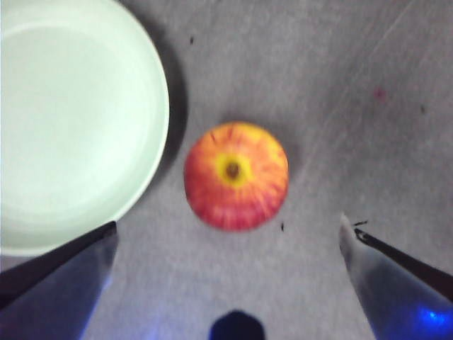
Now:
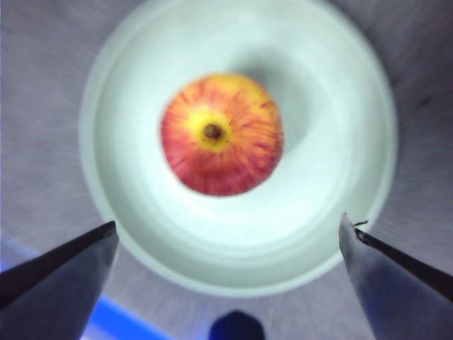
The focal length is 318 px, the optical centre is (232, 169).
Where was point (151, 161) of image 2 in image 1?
out of view
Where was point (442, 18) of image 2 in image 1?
out of view
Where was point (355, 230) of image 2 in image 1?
on the gripper
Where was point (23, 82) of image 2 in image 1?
out of view
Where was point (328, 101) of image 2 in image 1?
[113, 54]
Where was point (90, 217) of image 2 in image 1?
out of view
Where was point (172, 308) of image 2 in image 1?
hidden
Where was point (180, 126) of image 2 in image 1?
moved
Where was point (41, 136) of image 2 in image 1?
out of view
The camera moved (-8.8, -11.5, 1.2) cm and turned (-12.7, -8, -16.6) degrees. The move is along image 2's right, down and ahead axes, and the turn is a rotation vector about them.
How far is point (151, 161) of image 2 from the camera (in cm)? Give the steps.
Same point in image 1: out of view, so can't triangulate
Depth ≈ 24.0 cm
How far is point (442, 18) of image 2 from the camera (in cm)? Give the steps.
Same point in image 1: out of view, so can't triangulate
Depth ≈ 20.9 cm
